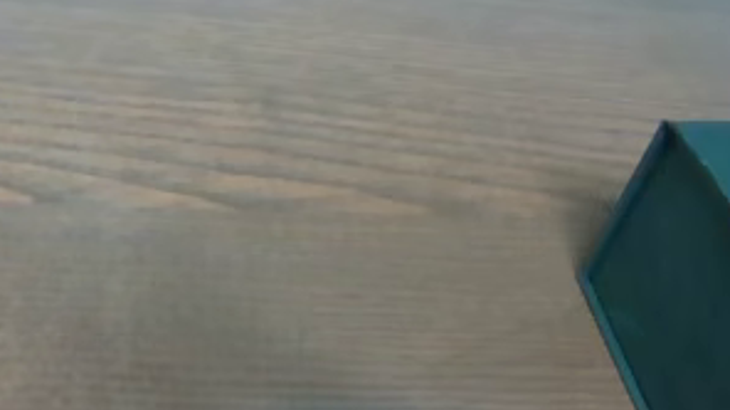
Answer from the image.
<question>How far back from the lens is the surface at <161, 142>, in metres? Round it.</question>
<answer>0.34 metres</answer>
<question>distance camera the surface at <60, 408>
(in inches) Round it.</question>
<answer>10 inches</answer>
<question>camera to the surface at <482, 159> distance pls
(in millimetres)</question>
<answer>372 millimetres</answer>
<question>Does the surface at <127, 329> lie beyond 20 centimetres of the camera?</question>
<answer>yes</answer>
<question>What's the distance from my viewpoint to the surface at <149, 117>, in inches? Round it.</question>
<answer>14 inches</answer>
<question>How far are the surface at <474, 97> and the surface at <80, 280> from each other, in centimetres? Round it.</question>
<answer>22 centimetres</answer>
